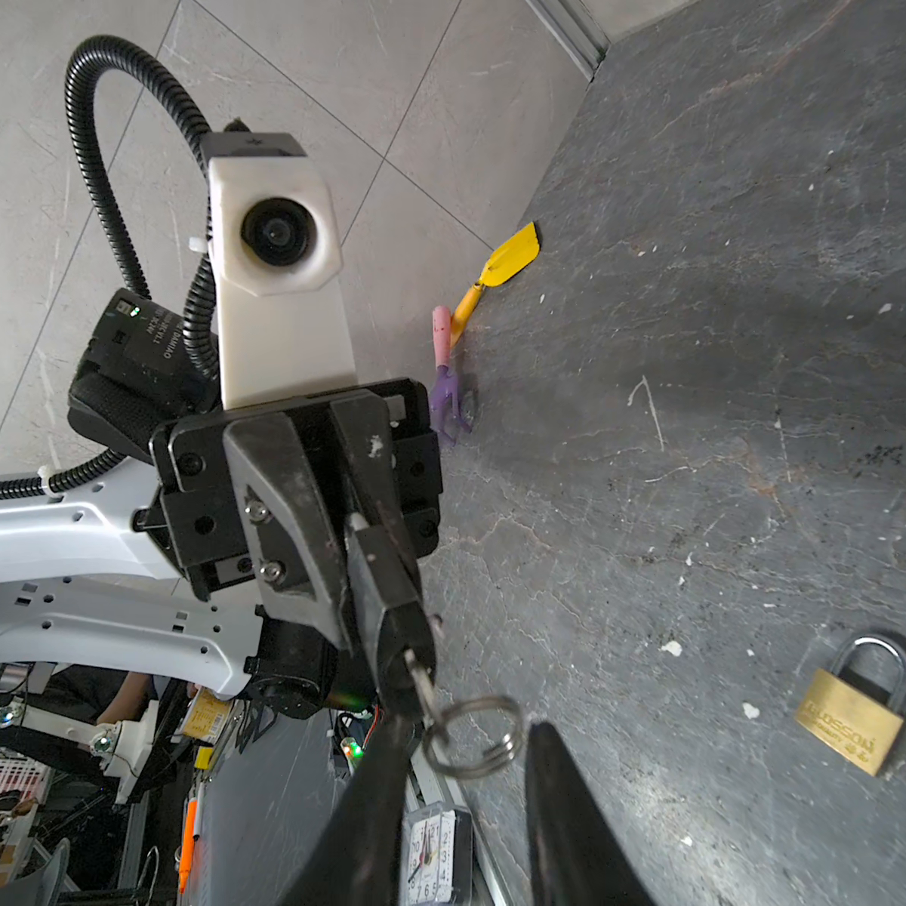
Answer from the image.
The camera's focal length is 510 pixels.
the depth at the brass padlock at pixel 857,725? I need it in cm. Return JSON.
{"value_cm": 22.1}
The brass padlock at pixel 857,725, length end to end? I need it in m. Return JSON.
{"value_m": 0.053}
